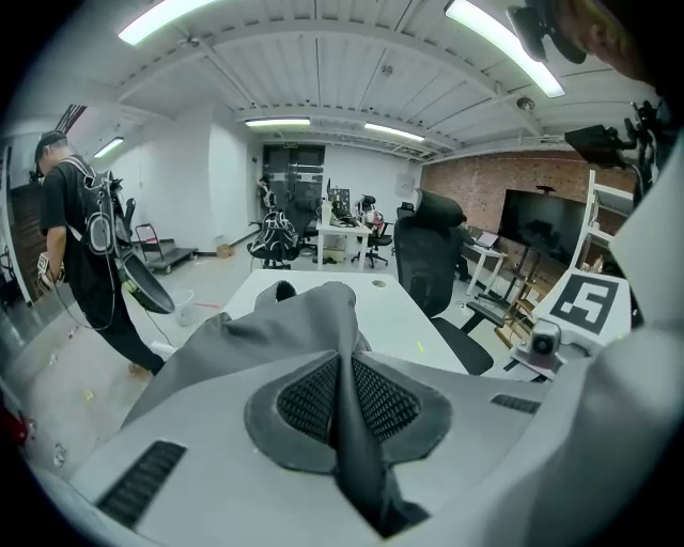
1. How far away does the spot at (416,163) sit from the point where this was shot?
about 4.41 m
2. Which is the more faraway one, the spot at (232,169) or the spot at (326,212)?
the spot at (232,169)
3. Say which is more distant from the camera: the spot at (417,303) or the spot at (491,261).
the spot at (491,261)
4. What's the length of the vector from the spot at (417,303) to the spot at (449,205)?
about 0.54 m
